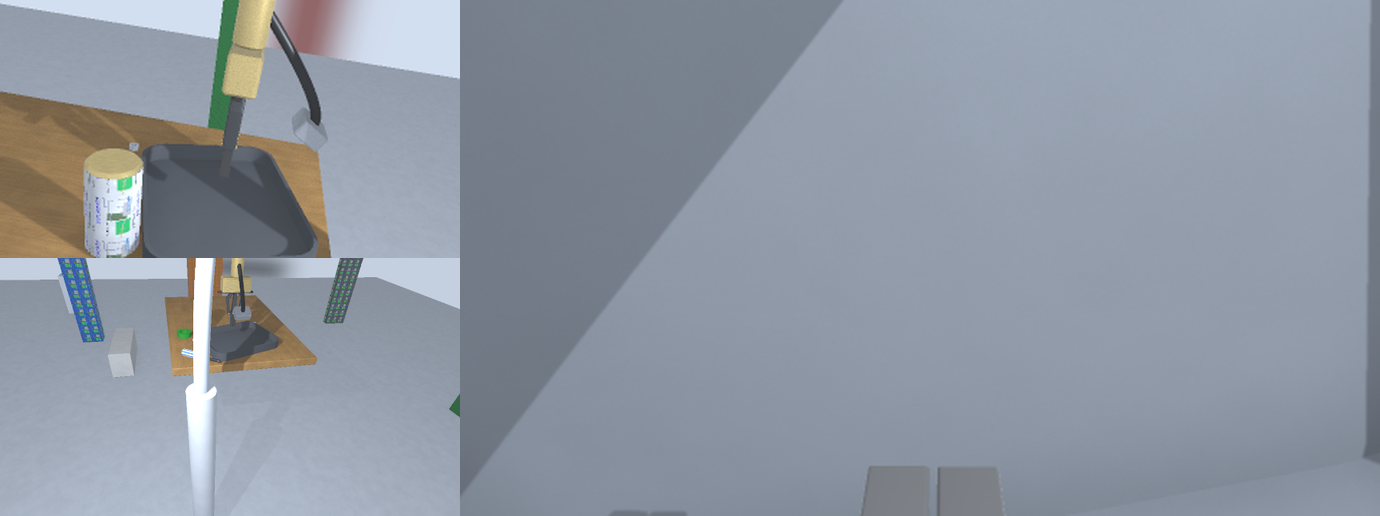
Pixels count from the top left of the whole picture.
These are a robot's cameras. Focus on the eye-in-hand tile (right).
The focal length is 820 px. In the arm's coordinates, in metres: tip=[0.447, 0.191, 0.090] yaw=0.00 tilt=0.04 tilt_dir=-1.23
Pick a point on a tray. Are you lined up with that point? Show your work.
Tray: at (927, 197)
Going straight down, the gripper lands at: (932, 221)
Offset right in the image: about -0.001 m
Offset up in the image: about 0.006 m
Image right, in the arm's axes = (cos(yaw), sin(yaw)) = (cos(0.00), sin(0.00)) = (1.000, 0.000)
Image up, in the arm's axes = (-sin(yaw), cos(yaw)) = (0.000, 1.000)
Move = offset right * image right + offset up * image up = -0.001 * (1.000, 0.000) + 0.006 * (0.000, 1.000) = (-0.001, 0.006) m
Goal = tip + move = (0.447, 0.191) + (-0.001, 0.006) = (0.446, 0.197) m
Length of the move = sqrt((-0.001)^2 + 0.006^2) = 0.006 m
Lined up (within 0.02 m)? 0.006 < 0.02, so yes
